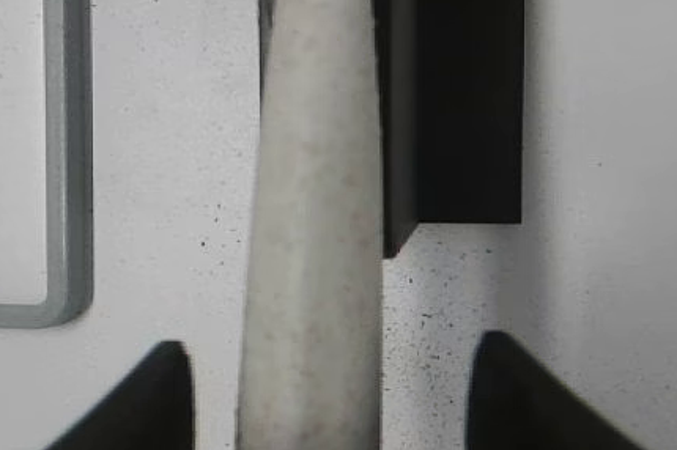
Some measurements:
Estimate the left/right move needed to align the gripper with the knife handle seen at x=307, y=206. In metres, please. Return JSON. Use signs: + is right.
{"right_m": -0.003}
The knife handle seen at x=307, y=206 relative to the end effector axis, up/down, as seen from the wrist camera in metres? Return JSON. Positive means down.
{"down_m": -0.037}
